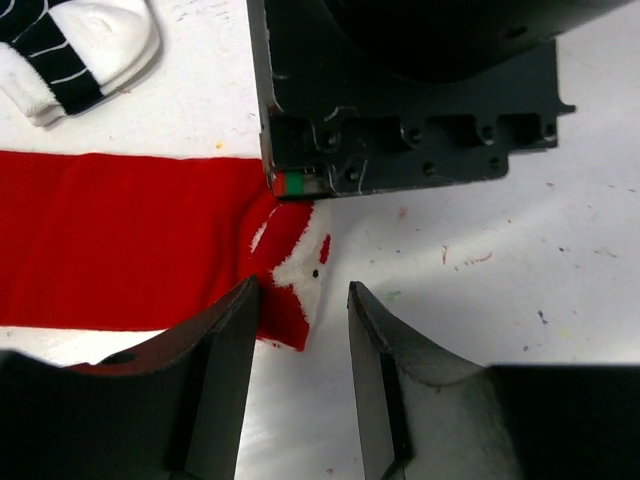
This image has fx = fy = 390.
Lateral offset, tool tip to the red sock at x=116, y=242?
About 8.5 centimeters to the left, I think.

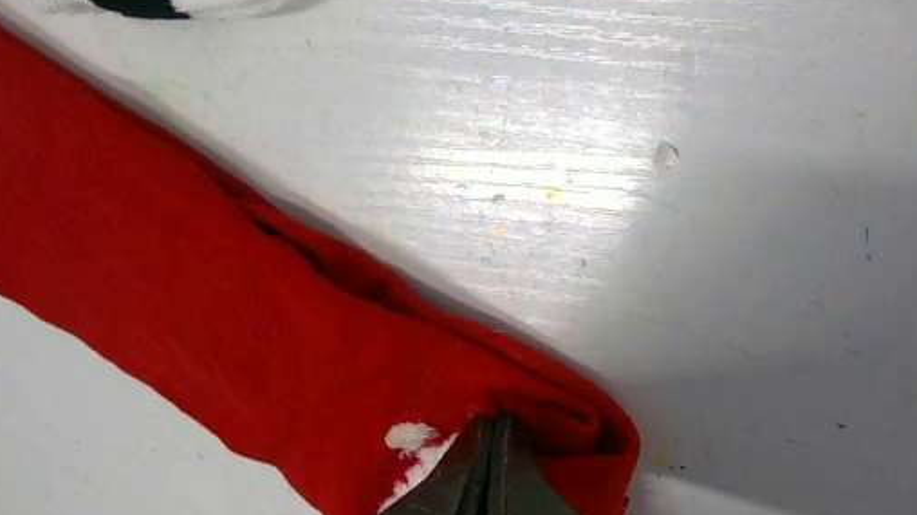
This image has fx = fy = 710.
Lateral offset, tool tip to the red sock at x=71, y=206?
About 10.4 centimeters to the left, I think.

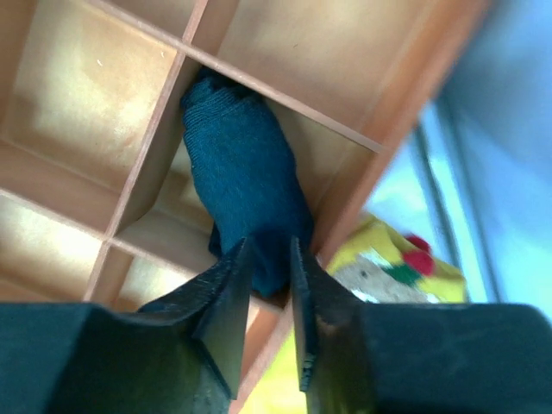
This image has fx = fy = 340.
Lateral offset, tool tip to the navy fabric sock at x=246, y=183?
About 1.0 centimeters to the left, I think.

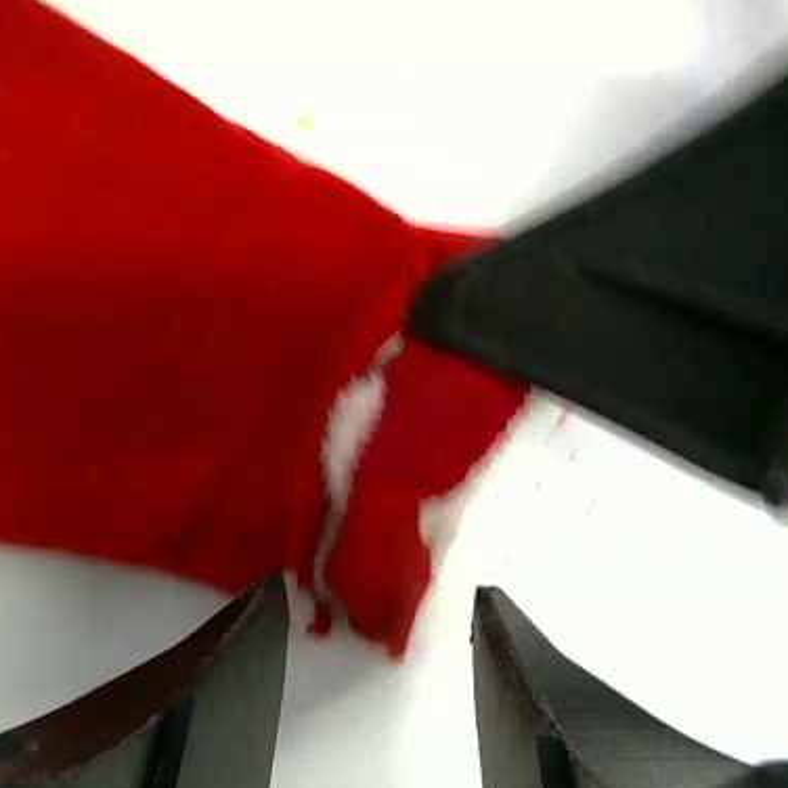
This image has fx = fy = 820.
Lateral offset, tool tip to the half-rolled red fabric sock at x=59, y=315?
About 5.0 centimeters to the left, I think.

